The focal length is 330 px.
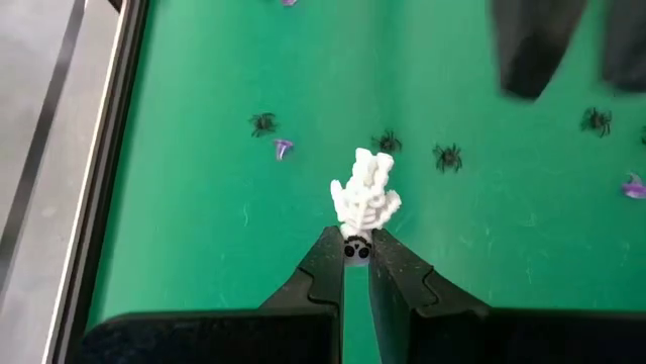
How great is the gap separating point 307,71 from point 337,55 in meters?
0.042

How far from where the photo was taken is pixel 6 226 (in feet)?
4.317

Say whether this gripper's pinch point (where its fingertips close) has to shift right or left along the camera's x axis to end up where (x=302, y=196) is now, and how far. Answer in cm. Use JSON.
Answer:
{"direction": "left", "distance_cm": 3.5}

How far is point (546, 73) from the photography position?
8.2 centimetres

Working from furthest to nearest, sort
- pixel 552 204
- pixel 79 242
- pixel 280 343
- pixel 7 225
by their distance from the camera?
pixel 7 225 > pixel 79 242 > pixel 552 204 > pixel 280 343

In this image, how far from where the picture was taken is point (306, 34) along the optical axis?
0.411m

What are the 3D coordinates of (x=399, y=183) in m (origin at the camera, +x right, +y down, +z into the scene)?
(0.077, -0.002, 0.342)

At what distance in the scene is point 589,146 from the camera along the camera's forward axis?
332 millimetres

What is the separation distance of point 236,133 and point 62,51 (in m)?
1.758

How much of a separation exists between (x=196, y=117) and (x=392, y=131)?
23.2 centimetres

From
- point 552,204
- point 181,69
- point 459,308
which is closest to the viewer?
point 459,308

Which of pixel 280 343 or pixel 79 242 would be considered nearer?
pixel 280 343

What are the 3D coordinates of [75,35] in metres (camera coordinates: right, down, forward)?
(-1.222, -0.726, 1.576)

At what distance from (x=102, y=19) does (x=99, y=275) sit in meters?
1.755

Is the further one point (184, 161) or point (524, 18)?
point (184, 161)

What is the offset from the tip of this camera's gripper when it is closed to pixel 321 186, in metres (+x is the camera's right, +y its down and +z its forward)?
(-0.015, -0.017, 0.241)

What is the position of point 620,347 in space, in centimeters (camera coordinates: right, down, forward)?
(3.3, 1.8, 3.6)

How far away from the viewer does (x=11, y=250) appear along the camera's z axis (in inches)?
50.53

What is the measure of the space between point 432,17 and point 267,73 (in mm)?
213

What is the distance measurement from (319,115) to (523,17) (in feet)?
0.998

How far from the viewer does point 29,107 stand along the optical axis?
4.853 ft

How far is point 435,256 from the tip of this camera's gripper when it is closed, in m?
0.235

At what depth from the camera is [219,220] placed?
0.351 meters

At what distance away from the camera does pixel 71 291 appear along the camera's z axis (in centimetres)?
33.2

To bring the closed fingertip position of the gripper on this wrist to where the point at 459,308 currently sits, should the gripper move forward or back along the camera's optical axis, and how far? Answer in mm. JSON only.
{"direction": "back", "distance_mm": 51}

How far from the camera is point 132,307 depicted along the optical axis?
0.334m

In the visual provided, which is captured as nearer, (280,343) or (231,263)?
(280,343)
